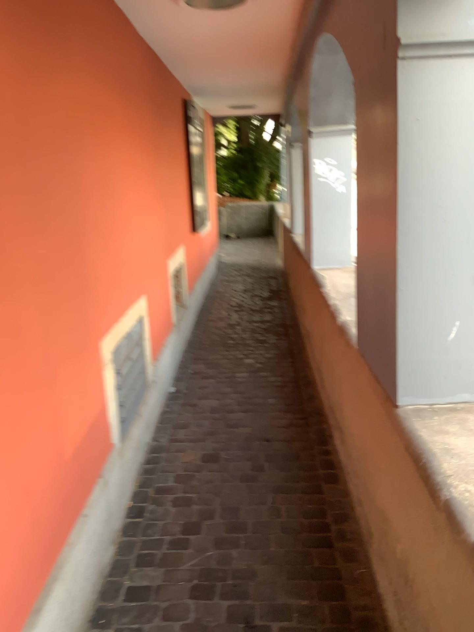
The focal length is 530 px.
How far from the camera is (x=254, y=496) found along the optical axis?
2.36 metres

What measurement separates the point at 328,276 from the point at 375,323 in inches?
52.9

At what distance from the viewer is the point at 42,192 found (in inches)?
61.9

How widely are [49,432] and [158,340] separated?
6.40 ft

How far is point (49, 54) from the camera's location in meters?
1.69

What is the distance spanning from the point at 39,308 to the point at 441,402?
3.89ft

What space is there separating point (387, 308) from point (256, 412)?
5.97ft

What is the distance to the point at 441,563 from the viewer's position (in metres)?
1.08

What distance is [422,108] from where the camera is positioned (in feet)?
4.30

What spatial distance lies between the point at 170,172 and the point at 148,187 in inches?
39.8

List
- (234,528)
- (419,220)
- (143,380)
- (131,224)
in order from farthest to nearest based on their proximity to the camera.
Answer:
(143,380)
(131,224)
(234,528)
(419,220)

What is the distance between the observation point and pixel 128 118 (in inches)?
109

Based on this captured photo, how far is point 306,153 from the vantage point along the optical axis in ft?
12.2

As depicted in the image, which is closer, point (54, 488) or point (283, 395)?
point (54, 488)

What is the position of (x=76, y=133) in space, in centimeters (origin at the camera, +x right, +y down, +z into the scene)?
(-59, -66, 191)

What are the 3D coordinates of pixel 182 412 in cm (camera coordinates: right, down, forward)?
(-34, 59, 320)

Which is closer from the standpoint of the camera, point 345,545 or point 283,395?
point 345,545

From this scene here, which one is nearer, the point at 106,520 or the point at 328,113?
the point at 106,520

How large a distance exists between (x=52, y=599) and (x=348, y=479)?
1.21m

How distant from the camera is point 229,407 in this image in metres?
3.25

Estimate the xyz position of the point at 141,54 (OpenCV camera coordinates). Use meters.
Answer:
(-0.59, -1.59, 3.22)

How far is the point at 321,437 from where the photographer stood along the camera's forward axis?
9.32ft

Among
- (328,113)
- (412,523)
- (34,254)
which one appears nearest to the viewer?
(412,523)
